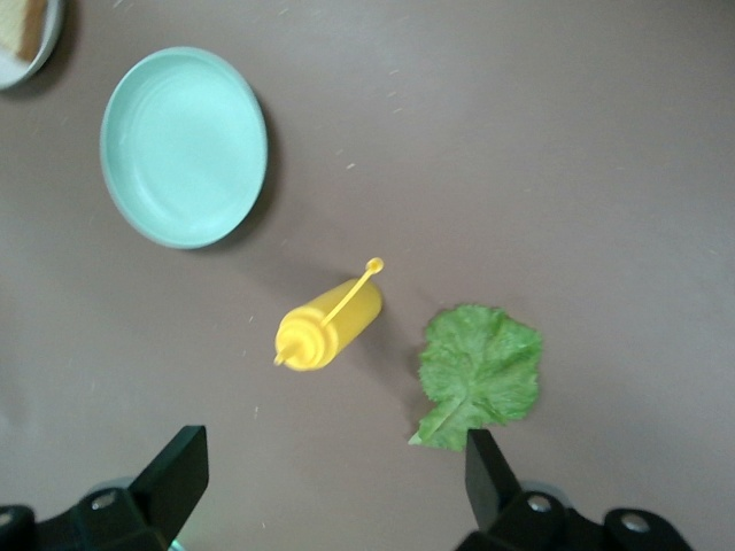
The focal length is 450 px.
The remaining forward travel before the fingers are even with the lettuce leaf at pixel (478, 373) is 10.1 in.
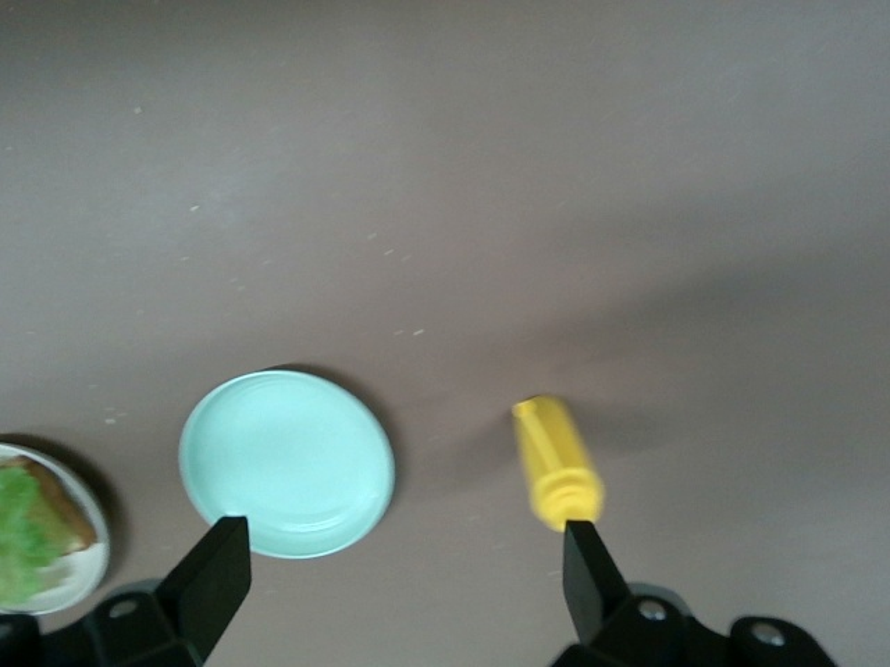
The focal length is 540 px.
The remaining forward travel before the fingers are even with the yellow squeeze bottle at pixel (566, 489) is 7.7 in.
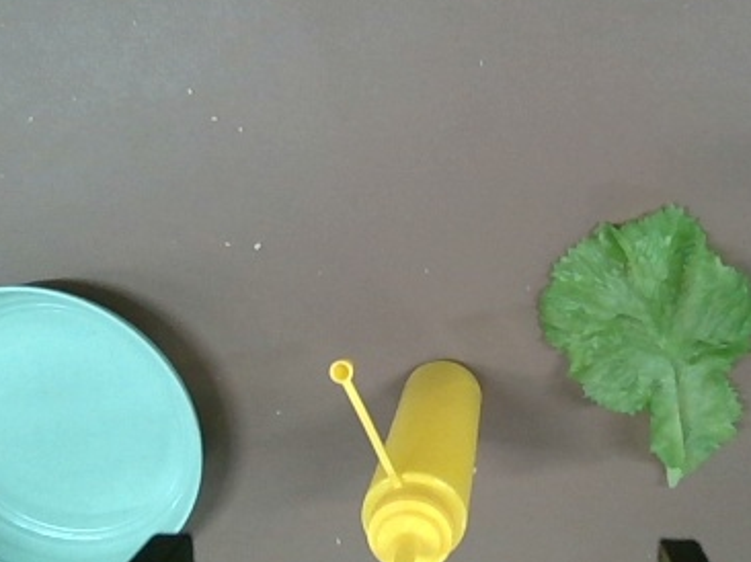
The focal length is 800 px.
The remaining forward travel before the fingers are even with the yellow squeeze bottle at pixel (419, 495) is 6.8 in.
